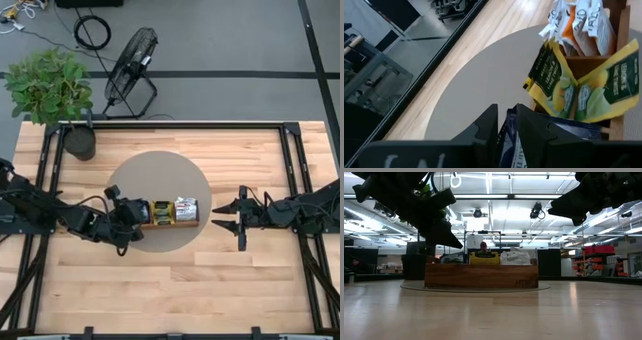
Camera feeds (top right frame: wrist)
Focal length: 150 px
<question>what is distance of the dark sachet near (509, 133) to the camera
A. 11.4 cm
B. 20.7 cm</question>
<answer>A. 11.4 cm</answer>
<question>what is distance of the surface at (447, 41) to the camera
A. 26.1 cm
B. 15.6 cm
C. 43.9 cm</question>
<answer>C. 43.9 cm</answer>
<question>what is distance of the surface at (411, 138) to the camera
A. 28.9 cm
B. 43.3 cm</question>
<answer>A. 28.9 cm</answer>
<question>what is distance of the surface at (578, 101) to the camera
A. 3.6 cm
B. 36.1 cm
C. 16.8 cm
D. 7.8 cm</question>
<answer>C. 16.8 cm</answer>
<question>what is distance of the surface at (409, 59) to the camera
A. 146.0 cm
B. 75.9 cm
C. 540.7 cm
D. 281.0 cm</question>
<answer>D. 281.0 cm</answer>
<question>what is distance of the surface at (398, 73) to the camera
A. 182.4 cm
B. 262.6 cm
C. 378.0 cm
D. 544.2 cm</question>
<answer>B. 262.6 cm</answer>
